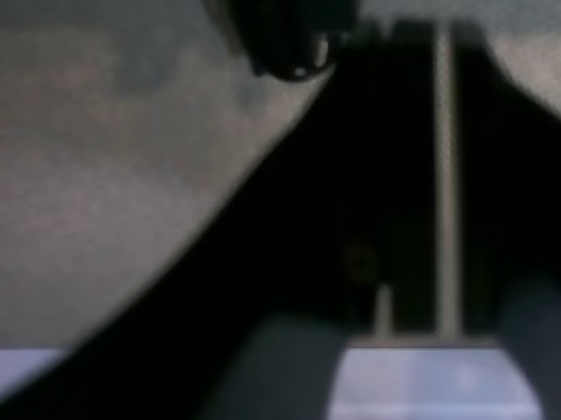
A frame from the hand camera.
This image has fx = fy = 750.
Query: Does the gap between the lens and point [353, 18] exceed 30 cm? Return JSON.
Result: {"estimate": true}
Query: Q: distance between point [238, 38] and point [67, 109]? Use centimeters. Return JSON.
Result: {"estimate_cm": 20.7}
Query: In this picture, how far from the camera is point [67, 109]? Use centimeters. Return JSON.
Result: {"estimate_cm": 81.5}
Query: I want to know how far point [169, 30] is from point [353, 18]. Use centimeters. Return JSON.
Result: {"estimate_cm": 18.5}
Query: Is point [441, 394] set back farther from the camera than point [169, 30]? Return JSON.
Result: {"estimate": true}
Query: Tell me if point [238, 38] is beyond 150 cm from the camera. Return JSON.
Result: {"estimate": false}
Query: Does point [6, 105] sit beyond the 200 cm mark from the camera? Return JSON.
Result: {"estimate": false}
Query: what is distance of point [42, 234] to the camera
Use centimeters. Return JSON.
Result: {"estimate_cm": 97.7}
